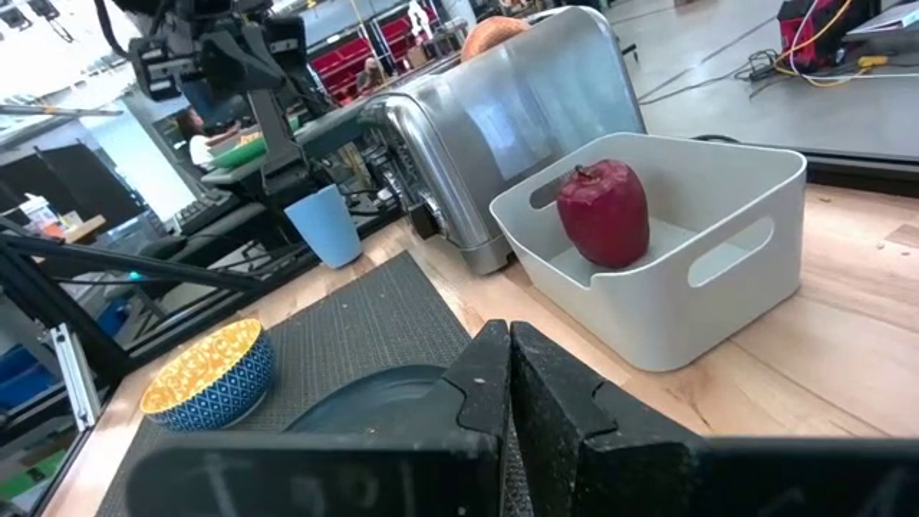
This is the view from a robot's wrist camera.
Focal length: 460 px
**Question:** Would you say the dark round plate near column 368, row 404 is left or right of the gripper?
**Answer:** left

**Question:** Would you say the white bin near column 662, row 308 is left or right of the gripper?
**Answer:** right

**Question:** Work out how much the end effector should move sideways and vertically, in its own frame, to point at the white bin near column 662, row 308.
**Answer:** right 3.7in; down 2.1in

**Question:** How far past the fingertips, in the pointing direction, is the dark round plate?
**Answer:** 7.4in

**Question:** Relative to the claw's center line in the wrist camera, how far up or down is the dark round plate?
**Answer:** down 6.5in

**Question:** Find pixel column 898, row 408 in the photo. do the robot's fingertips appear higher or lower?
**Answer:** higher

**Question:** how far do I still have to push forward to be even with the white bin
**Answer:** 4.9in

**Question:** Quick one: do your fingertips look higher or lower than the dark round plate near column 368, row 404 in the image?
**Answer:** higher

